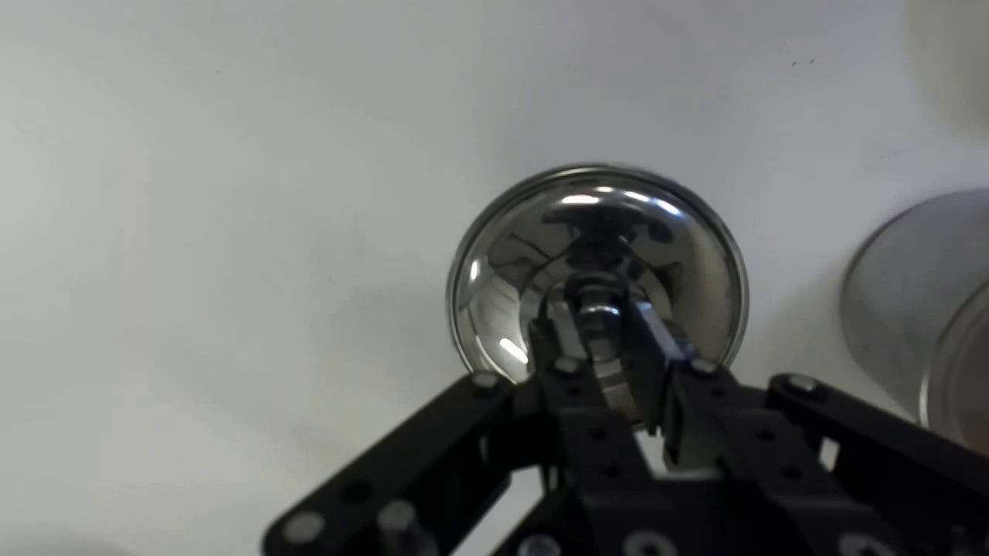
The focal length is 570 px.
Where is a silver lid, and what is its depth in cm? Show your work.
Location: (582, 205)
Edge pixels: (448, 281), (741, 257)
Size in pixels = sqrt((741 - 448)^2 + (281 - 257)^2) = 294 px
Actual size ≈ 9.8 cm
Depth = focal length * actual size / size in pixels = 570 * 9.8 / 294 = 19.0 cm
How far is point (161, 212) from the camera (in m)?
0.25
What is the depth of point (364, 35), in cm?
22.1
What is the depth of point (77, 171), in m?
0.25
